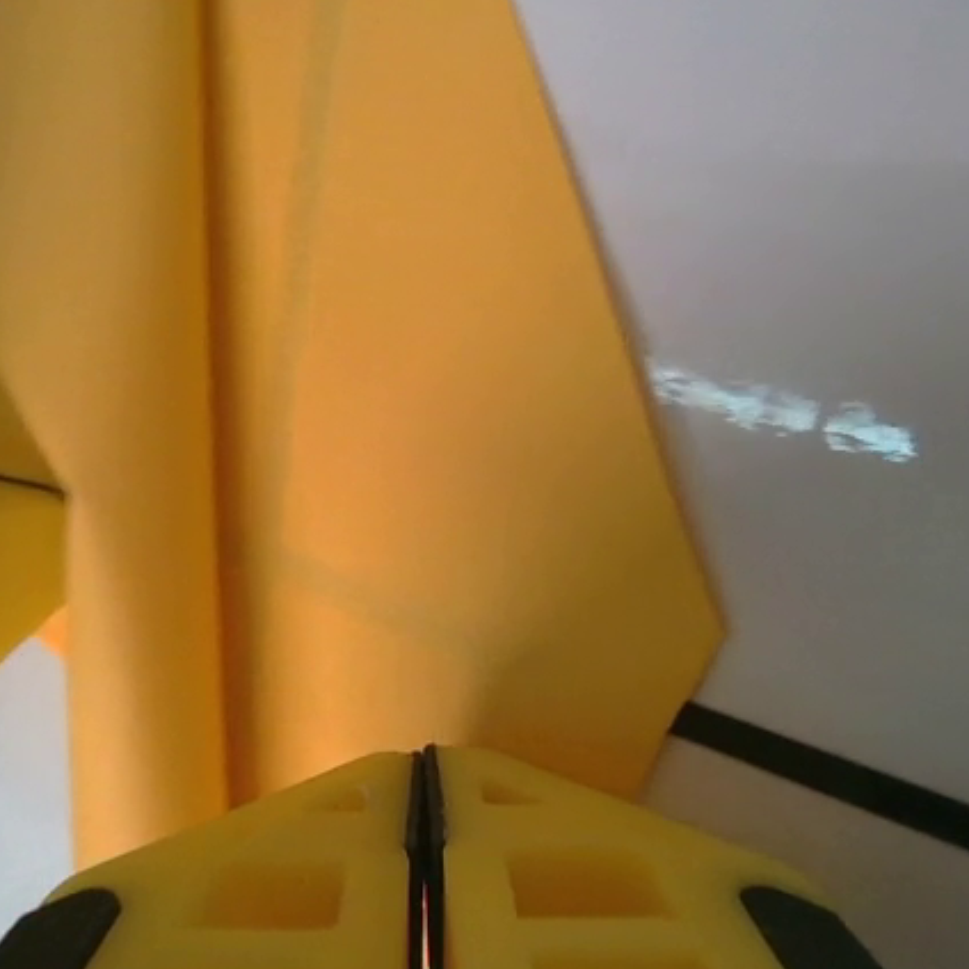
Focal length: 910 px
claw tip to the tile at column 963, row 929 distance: 48 mm.
